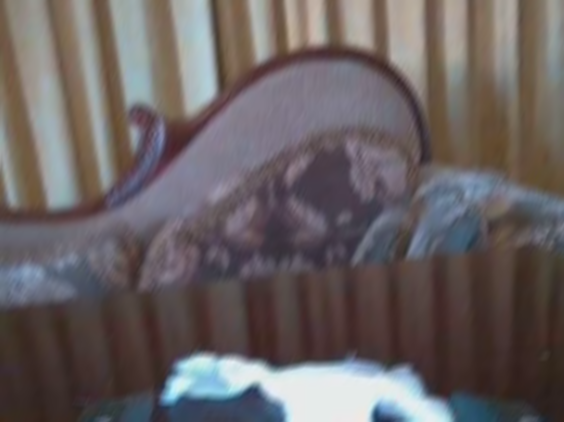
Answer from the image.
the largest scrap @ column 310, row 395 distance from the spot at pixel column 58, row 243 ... 5ft
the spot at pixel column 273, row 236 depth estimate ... 5ft
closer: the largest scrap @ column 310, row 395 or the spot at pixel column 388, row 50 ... the largest scrap @ column 310, row 395
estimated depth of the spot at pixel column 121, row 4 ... 7ft
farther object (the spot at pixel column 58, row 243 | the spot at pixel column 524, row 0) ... the spot at pixel column 524, row 0
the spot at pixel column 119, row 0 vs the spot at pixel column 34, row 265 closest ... the spot at pixel column 34, row 265
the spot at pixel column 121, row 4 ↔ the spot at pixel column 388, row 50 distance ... 3ft
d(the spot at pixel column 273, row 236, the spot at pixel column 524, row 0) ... 5ft
